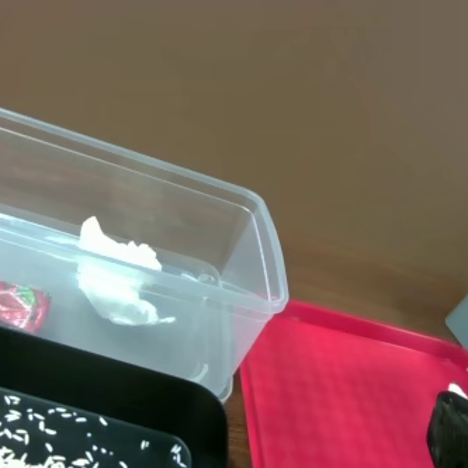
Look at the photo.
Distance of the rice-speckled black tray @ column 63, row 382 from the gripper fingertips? 8in
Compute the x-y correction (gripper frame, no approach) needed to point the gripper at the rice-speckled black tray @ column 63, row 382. left by 4in, down by 5in
